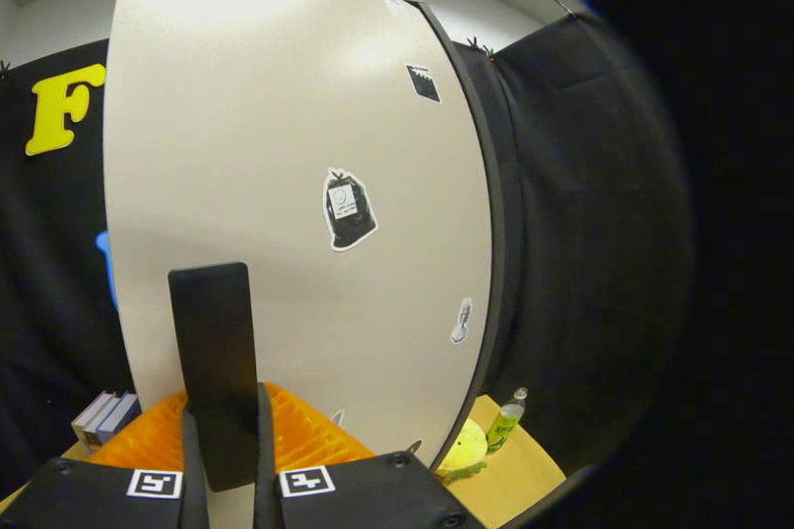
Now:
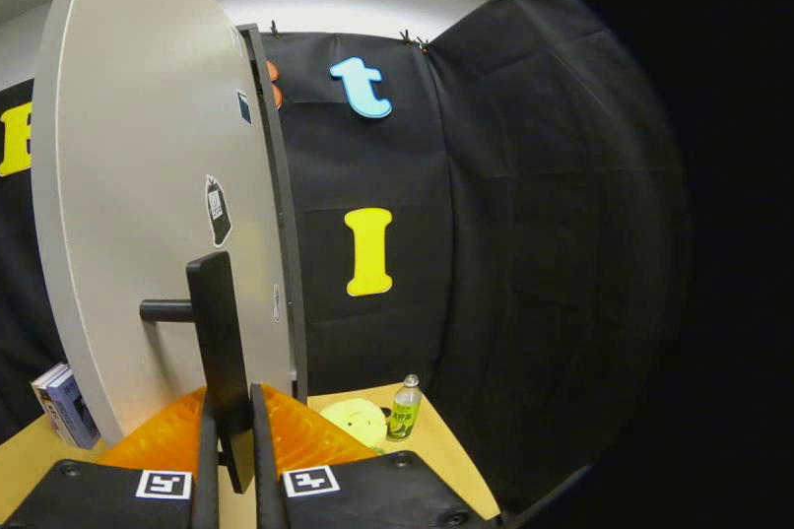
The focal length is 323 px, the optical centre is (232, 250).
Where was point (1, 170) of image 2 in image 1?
[29, 149]
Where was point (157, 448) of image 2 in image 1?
on the gripper
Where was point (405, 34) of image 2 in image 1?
[473, 42]
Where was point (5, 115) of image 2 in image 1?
[37, 87]
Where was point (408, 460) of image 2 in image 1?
on the gripper
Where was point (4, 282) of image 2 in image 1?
[25, 279]
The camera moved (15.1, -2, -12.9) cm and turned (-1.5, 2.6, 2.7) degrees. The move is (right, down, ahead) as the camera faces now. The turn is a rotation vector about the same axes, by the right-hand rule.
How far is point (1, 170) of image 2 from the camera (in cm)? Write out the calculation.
In image 1: (29, 149)
Lens distortion: too large to triangulate
Depth ≈ 96.8 cm
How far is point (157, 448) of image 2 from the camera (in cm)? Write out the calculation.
In image 1: it moves with the camera, so can't triangulate
Depth ≈ 8.6 cm
